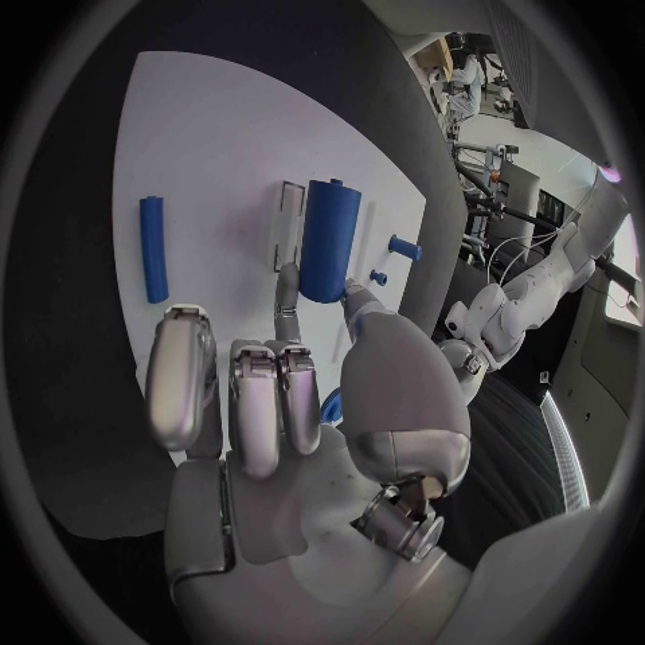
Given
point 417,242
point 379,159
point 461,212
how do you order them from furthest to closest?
point 461,212
point 417,242
point 379,159

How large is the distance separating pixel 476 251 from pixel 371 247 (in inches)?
59.77

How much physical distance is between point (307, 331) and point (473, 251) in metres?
1.64

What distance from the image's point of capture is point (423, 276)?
37.5cm

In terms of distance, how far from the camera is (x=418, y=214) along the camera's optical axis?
0.26m

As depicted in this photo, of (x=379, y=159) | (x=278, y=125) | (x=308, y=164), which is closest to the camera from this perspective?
(x=278, y=125)

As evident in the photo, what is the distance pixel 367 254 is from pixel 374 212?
0.04 meters

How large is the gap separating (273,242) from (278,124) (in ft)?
0.24

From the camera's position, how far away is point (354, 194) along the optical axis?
91mm

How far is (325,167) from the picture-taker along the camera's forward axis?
0.450 feet

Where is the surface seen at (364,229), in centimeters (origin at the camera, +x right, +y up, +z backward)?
(5.3, 8.5, -19.2)

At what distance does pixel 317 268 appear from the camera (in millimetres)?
108

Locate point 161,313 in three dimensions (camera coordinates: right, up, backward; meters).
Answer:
(-0.112, 0.005, -0.100)

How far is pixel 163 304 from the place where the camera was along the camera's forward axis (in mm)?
98

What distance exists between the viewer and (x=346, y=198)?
91 mm

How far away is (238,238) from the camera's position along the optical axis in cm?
11.8

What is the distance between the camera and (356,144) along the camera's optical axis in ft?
0.48

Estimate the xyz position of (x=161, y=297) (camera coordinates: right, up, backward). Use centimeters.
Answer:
(-9.7, 1.2, -8.6)

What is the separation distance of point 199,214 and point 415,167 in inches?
11.84

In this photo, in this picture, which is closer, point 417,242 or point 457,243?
point 417,242

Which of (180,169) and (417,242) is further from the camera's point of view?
(417,242)

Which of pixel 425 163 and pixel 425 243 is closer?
pixel 425 163
